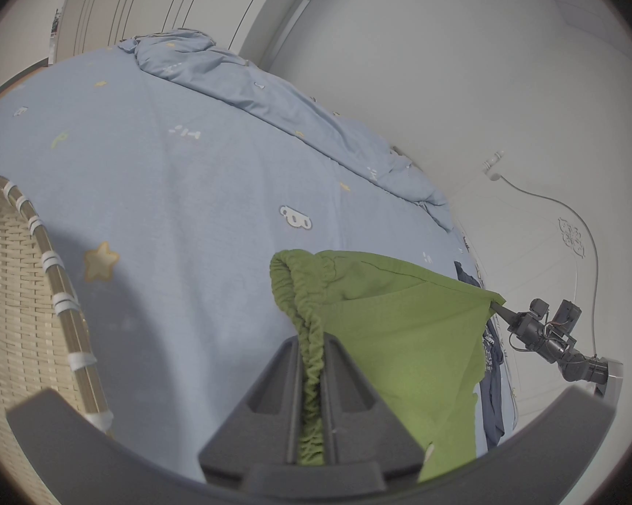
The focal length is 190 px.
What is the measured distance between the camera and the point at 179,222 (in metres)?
0.165

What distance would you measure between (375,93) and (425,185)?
0.934 m

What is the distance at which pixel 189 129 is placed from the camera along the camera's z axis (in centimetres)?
23.2

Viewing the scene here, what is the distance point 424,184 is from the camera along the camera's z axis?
0.696m

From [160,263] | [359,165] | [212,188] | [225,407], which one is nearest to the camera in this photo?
[225,407]

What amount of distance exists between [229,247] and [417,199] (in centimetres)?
72.7

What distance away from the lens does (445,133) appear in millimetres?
1248

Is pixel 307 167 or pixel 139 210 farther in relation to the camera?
pixel 307 167

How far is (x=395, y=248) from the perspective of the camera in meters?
0.392

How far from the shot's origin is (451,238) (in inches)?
31.42

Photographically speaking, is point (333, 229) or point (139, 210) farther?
point (333, 229)

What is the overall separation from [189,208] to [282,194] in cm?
13.7

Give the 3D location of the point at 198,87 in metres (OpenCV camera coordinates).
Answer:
(-0.269, -0.377, 0.292)

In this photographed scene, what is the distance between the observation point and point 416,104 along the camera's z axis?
1.089m

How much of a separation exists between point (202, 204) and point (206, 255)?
66mm

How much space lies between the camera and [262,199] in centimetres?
24.6

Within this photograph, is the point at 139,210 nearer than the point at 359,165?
Yes

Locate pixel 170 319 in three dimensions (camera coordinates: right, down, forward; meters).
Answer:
(-0.116, 0.055, 0.123)

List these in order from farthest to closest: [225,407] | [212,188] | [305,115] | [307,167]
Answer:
[305,115]
[307,167]
[212,188]
[225,407]

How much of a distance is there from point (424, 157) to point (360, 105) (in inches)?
30.13

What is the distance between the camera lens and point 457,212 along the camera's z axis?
1084 mm

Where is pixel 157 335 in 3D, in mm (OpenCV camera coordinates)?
(-121, 66, 112)

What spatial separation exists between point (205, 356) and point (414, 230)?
0.573 m
